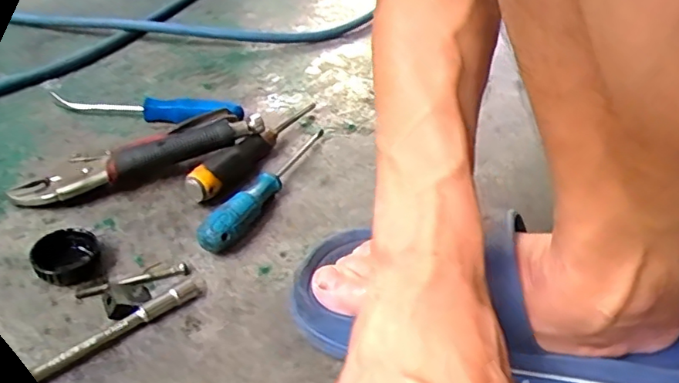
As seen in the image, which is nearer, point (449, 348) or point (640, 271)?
point (449, 348)

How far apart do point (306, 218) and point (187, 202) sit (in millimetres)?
104

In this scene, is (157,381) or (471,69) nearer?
(471,69)

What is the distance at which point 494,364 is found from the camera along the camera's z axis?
0.870 ft

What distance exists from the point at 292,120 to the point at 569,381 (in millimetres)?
360

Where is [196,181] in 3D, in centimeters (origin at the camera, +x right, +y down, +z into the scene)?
(-11.9, -0.9, 46.8)

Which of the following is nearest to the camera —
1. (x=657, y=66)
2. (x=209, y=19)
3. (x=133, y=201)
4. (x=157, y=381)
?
(x=657, y=66)

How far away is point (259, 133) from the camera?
526 millimetres

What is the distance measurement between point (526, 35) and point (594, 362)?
23.8 cm

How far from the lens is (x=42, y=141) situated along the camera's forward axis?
0.53m

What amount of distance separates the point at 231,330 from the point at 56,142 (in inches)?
11.02

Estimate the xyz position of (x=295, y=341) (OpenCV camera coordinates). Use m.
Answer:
(-0.030, 0.102, 0.384)

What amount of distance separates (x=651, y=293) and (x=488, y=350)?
11.7 cm

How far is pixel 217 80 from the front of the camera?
2.178 feet

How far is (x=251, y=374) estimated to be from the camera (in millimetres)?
360

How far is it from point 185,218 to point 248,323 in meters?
0.12

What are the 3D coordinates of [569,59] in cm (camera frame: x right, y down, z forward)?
(9.2, -5.3, 22.4)

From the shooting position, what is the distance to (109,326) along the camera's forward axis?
0.38m

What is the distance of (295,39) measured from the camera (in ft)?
2.51

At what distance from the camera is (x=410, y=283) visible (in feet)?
0.90

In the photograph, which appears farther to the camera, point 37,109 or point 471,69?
point 37,109

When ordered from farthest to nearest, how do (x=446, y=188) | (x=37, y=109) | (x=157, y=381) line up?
1. (x=37, y=109)
2. (x=157, y=381)
3. (x=446, y=188)

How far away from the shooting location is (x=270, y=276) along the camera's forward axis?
1.408 feet
